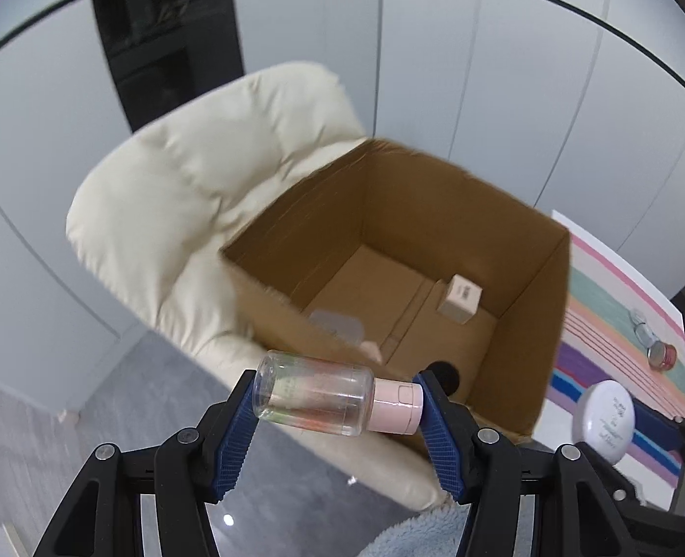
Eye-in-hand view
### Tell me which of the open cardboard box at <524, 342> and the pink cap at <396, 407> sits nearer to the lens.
pink cap

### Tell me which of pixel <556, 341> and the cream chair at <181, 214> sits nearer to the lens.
pixel <556, 341>

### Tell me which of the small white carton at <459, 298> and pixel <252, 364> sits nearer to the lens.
pixel <252, 364>

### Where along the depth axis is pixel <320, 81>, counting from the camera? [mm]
443

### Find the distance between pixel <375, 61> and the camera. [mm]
1138

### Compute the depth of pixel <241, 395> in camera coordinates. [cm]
9.3

